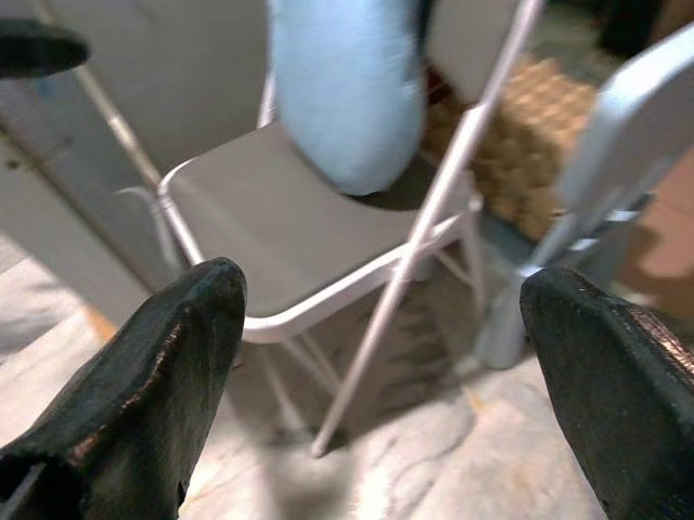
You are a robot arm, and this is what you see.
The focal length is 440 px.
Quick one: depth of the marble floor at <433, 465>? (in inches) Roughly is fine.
30 in.

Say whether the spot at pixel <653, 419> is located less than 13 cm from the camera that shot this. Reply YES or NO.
YES.

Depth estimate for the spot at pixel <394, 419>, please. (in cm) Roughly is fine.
81 cm.

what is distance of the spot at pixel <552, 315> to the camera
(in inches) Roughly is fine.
4 in.

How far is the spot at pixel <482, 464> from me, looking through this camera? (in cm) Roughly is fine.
74 cm.

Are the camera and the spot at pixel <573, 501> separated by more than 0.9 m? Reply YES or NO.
NO.

